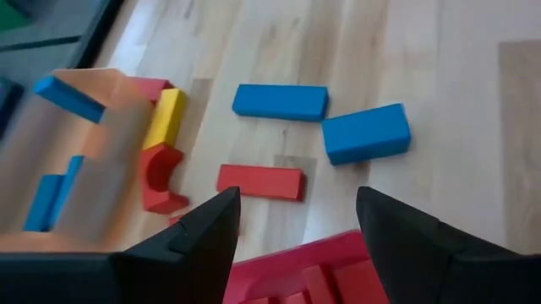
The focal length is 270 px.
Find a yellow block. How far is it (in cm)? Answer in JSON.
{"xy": [167, 112], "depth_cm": 29.4}
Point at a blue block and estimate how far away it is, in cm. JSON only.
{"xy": [367, 134], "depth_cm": 19.9}
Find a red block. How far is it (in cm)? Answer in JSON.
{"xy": [265, 181], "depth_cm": 22.8}
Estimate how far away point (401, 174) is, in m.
0.21
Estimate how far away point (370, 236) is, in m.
0.09
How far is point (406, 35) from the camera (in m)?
0.25
